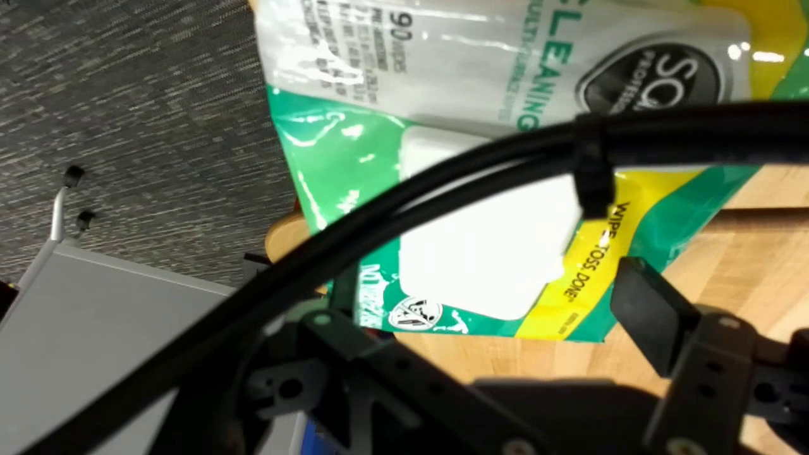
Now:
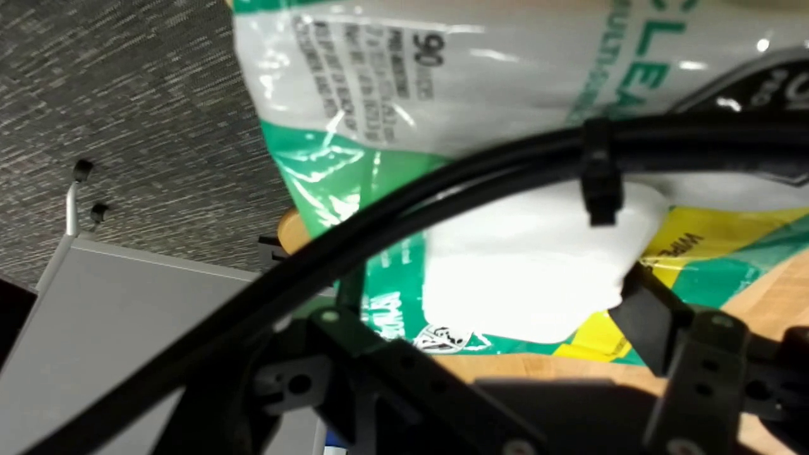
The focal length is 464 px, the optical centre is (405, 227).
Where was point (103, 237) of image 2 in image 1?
[87, 245]
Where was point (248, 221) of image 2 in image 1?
[235, 237]
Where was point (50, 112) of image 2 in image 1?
[47, 116]
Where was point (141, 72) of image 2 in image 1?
[142, 83]
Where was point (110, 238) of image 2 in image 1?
[94, 247]
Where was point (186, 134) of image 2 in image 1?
[180, 147]
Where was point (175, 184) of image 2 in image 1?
[165, 195]
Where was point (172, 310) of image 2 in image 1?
[150, 323]
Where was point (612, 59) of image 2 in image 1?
[532, 38]
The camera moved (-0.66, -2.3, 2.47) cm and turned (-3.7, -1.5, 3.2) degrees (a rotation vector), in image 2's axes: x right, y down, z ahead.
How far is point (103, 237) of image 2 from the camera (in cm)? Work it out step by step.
Match in image 1: (87, 245)
Lens distortion: small
Corrected for the turn = (87, 245) rotated by (3.7, 1.5, -3.2) degrees = (106, 232)
Disparity in y = 232 - 237 = -5 px, too small to triangulate
Depth by eye ≈ 230.4 cm
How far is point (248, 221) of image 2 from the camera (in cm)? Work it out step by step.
Match in image 1: (235, 237)
Lens distortion: small
Corrected for the turn = (235, 237) rotated by (3.7, 1.5, -3.2) degrees = (249, 216)
Disparity in y = 216 - 221 = -5 px, too small to triangulate
Depth by eye ≈ 206.1 cm
